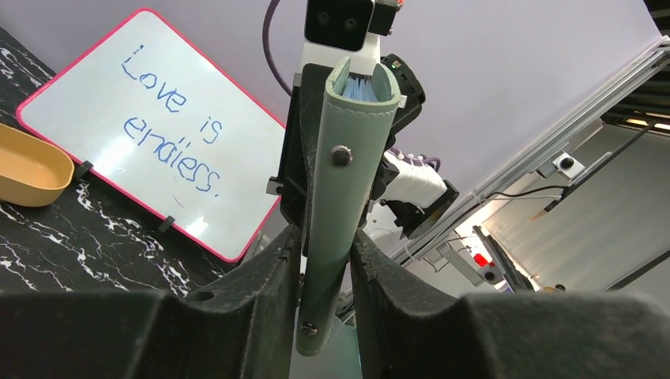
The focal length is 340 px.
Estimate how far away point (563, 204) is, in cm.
329.9
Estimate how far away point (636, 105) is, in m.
3.21
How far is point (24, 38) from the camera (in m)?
0.72
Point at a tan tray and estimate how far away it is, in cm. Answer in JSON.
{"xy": [35, 165], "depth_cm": 49.7}
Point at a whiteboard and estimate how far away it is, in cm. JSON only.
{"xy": [143, 110], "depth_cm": 59.6}
